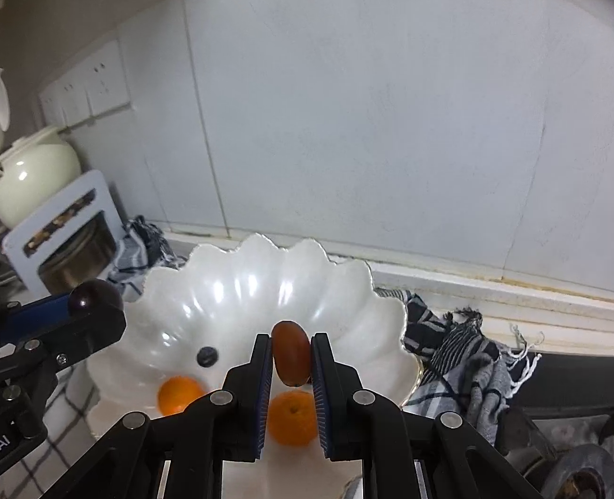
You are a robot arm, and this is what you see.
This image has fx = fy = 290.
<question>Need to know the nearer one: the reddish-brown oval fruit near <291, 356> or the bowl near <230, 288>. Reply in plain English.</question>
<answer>The reddish-brown oval fruit is nearer the lens.</answer>
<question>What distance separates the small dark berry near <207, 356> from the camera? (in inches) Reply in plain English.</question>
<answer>It's about 10.2 inches away.</answer>
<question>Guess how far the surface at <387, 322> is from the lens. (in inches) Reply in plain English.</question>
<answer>Around 9.6 inches.</answer>
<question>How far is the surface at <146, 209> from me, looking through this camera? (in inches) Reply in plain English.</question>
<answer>The camera is 15.3 inches from the surface at <146, 209>.</answer>
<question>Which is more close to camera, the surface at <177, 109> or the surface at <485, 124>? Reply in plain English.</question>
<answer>The surface at <485, 124> is nearer.</answer>
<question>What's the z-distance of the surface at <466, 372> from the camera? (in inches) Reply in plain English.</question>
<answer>Somewhere near 8.7 inches.</answer>
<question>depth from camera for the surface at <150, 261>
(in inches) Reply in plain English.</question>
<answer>It's about 14.6 inches away.</answer>
